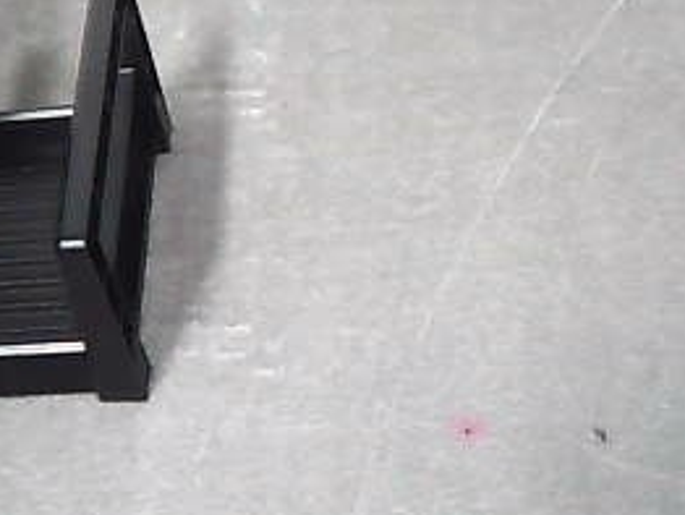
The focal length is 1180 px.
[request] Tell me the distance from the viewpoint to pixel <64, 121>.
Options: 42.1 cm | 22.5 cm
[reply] 42.1 cm
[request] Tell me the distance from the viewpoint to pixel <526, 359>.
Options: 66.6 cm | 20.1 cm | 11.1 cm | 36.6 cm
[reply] 36.6 cm
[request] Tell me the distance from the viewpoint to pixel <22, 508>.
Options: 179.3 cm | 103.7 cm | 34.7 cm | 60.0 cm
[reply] 34.7 cm
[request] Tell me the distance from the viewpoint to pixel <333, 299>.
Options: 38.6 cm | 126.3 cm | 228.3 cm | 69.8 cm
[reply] 38.6 cm
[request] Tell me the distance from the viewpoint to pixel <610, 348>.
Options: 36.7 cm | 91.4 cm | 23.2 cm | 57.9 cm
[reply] 36.7 cm
